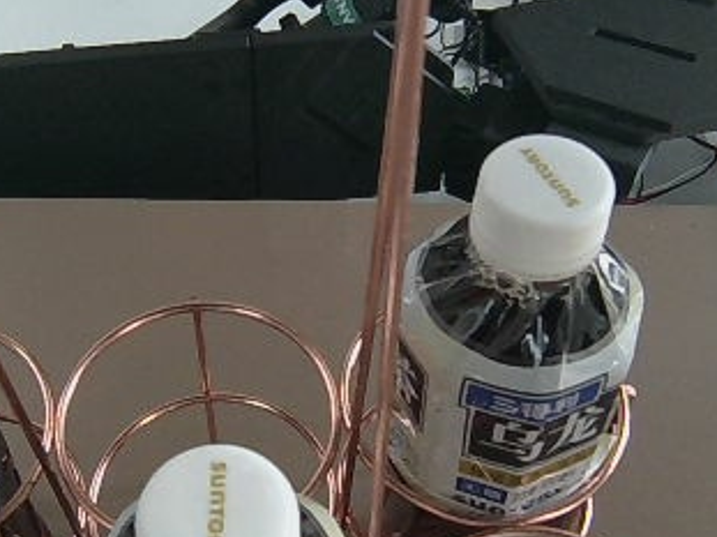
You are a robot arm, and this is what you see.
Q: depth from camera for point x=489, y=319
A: Approx. 26.1cm.
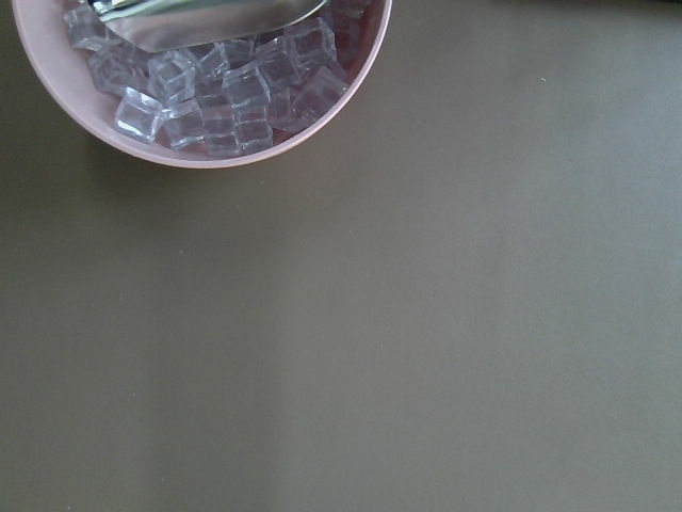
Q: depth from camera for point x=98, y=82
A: Approx. 29.8cm.
